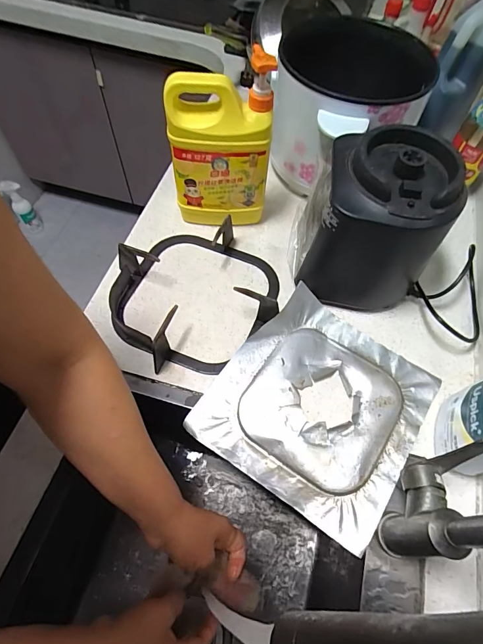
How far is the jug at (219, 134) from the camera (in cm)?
56.2
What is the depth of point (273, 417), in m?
0.468
